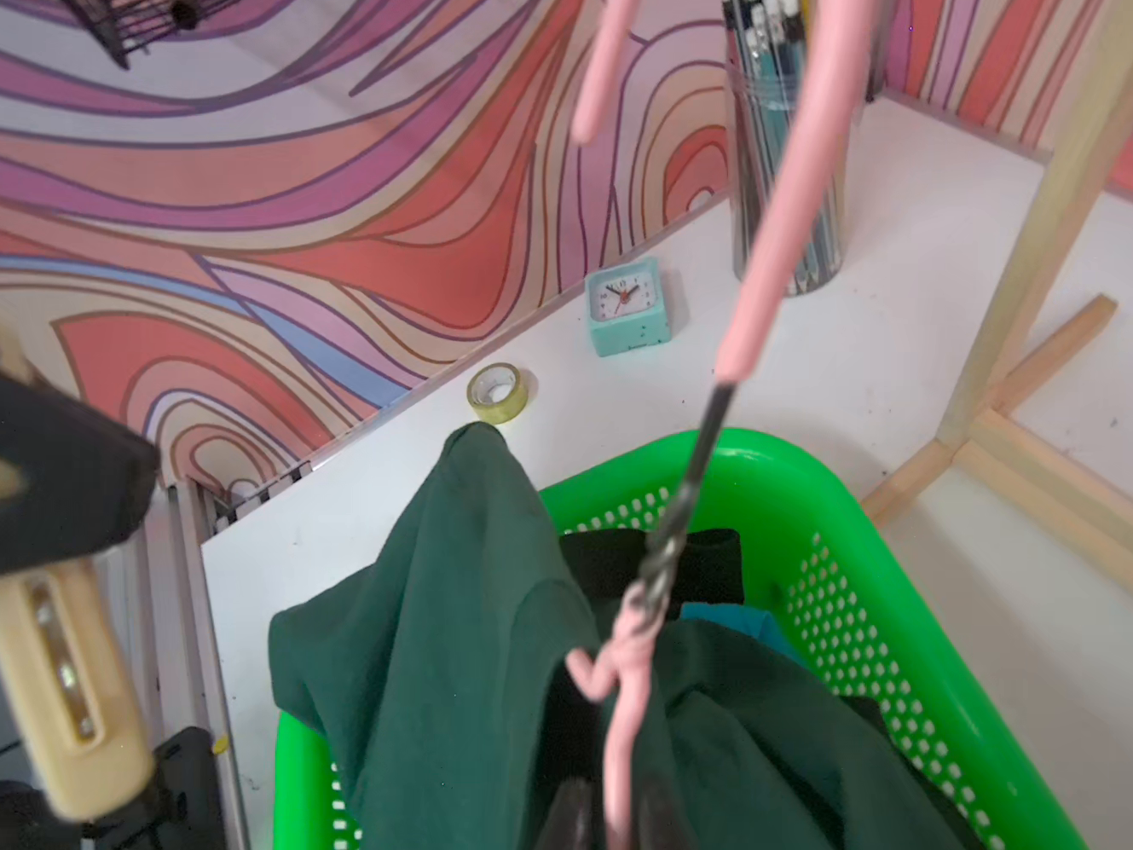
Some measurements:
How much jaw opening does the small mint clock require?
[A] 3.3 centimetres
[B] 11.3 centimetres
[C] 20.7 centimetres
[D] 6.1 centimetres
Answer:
D
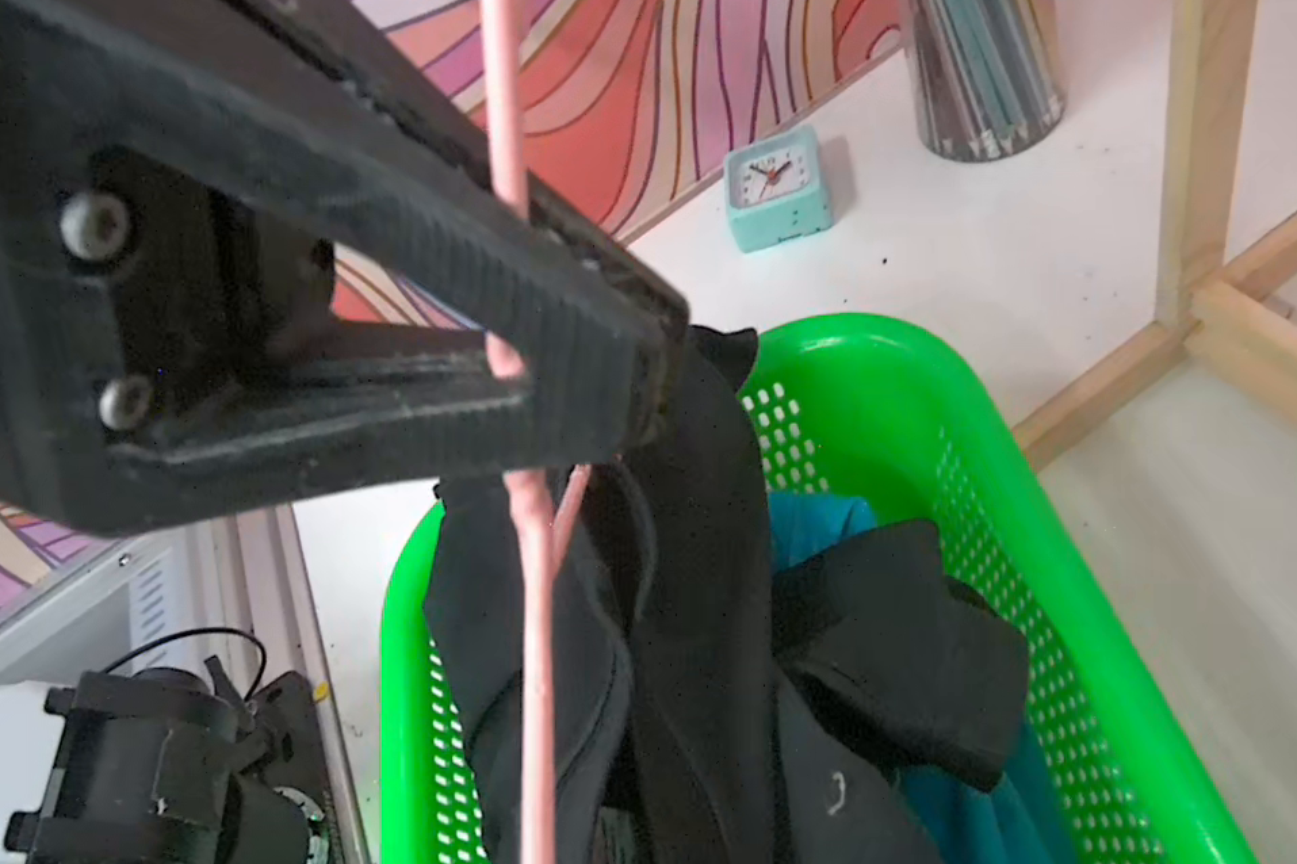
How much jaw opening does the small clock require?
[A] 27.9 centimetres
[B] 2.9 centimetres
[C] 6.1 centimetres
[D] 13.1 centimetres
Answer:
C
